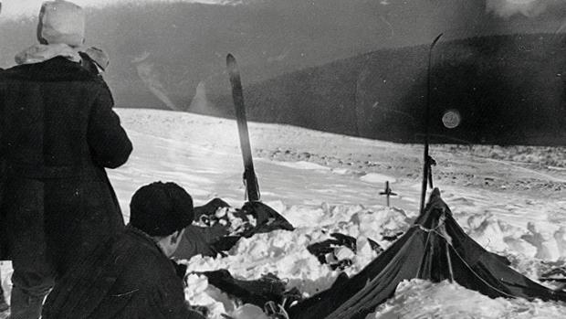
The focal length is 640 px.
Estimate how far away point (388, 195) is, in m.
4.40
